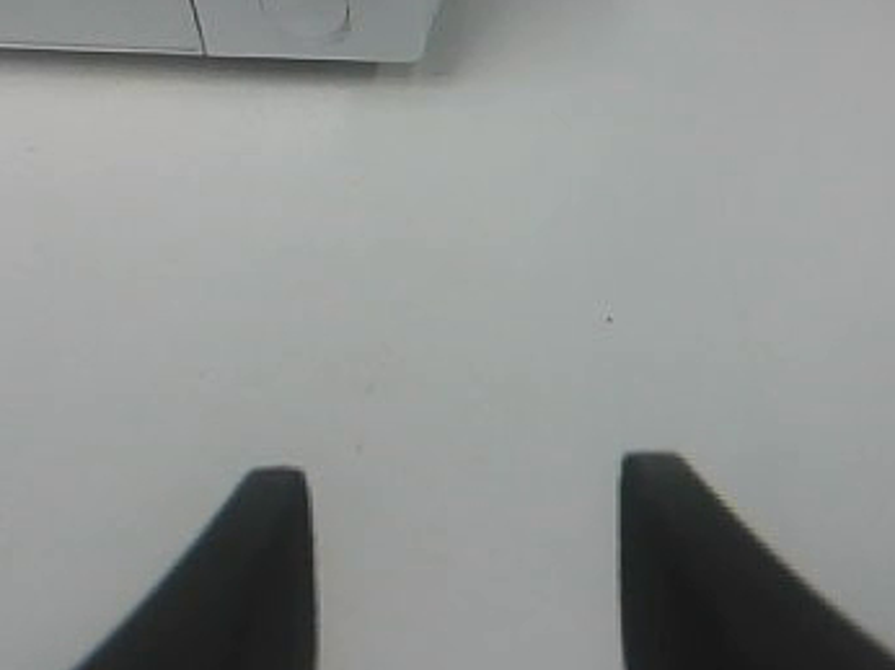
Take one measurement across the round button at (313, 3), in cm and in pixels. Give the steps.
Actual size ≈ 3.4 cm
Edge pixels: (262, 3), (347, 3)
Size in pixels = 347 − 262 = 85 px
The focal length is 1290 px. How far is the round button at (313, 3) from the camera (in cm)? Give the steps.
Distance from the camera = focal length × actual size / size in pixels = 1290 × 3.4 / 85 = 51.6 cm
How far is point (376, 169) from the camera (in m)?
0.506
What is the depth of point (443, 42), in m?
0.558
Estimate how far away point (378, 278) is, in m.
0.467
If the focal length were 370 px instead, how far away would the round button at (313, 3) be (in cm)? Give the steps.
Distance from the camera = focal length × actual size / size in pixels = 370 × 3.4 / 85 = 14.8 cm
